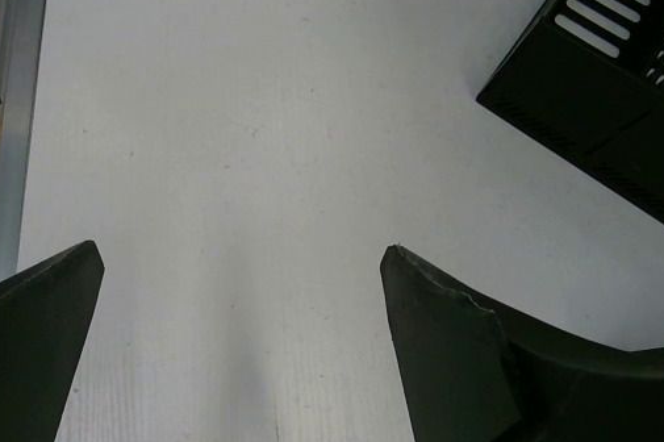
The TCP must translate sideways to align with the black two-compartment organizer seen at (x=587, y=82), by 210 millimeters right.
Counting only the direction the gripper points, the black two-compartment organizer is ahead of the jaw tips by 181 millimeters.
